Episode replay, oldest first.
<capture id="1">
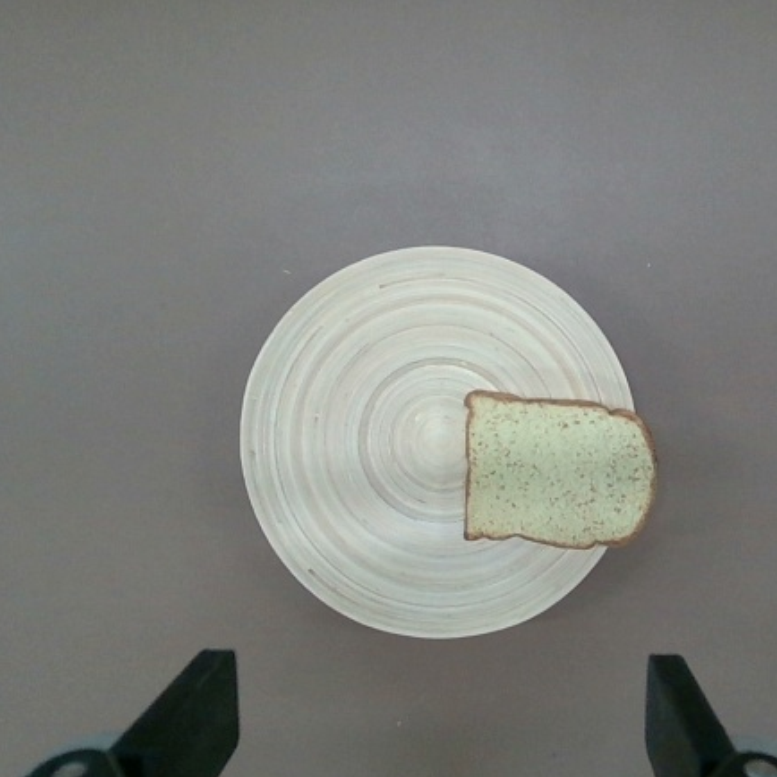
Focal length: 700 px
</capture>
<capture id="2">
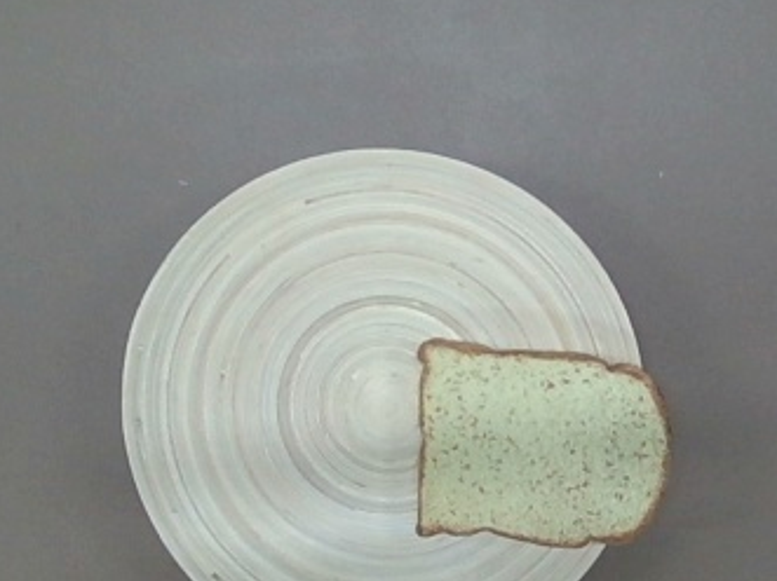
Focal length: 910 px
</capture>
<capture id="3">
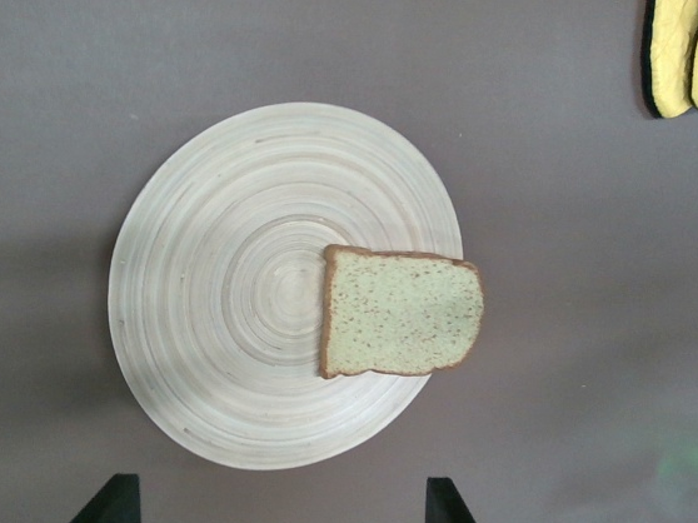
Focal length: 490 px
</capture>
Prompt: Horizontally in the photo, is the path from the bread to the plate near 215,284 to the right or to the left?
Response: Left

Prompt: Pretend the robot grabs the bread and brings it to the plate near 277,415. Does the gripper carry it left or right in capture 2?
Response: Left

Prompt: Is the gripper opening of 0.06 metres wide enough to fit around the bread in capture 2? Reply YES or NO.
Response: NO

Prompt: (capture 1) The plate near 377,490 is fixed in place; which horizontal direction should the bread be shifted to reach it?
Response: Left

